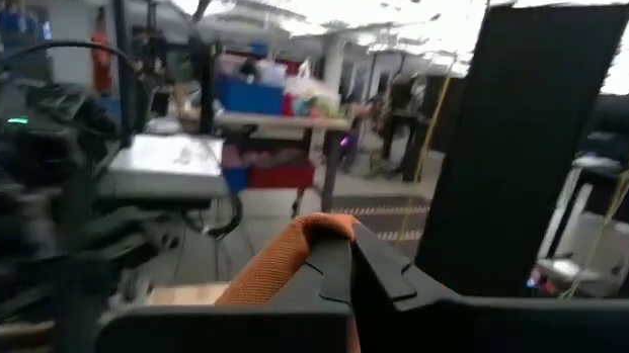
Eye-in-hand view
The distance from the camera to point [549, 56] is 1.43 m.
Straight-line distance, point [578, 54] to point [472, 188]: 0.72 m.
Of point [602, 182] and point [85, 107], the one sitting further away is point [602, 182].
Compared with point [472, 188], point [613, 263] is farther from the lens by 0.83 m.
The scene depth at point [578, 54] is 1.38 m.
The z-distance from the camera to point [552, 139] is 1.47 m.
Point [549, 56] and point [613, 263] sit about 2.06 m from each other.
distance from point [602, 182] to point [552, 139] is roughly 1.41 m
